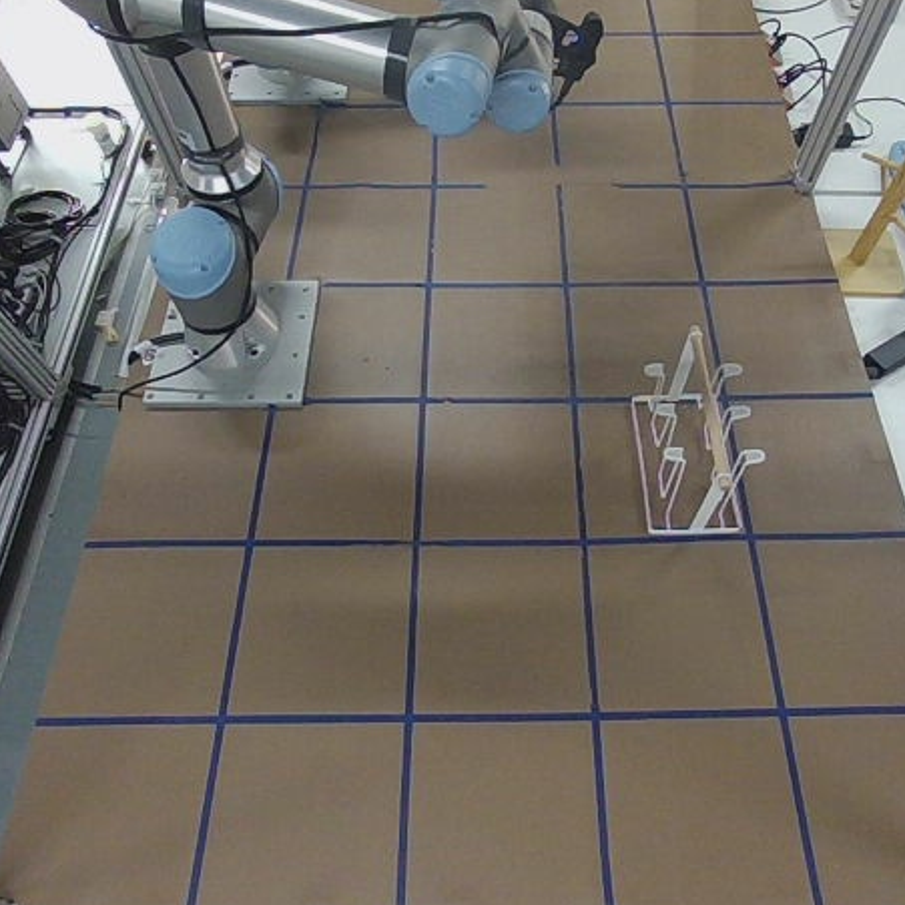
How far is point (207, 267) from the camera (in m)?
1.02
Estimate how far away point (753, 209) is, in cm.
138.5
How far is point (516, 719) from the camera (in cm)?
94.3
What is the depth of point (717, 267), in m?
1.31
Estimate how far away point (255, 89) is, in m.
1.55
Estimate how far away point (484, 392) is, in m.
1.19
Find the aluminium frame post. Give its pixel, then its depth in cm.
(869, 45), 114.9 cm
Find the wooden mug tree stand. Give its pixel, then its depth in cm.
(871, 261), 140.0 cm
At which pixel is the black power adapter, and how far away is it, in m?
(885, 358), 1.283 m
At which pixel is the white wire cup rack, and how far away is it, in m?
(685, 434), 1.147 m
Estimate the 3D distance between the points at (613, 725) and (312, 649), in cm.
40.7
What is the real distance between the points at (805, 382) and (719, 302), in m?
0.20
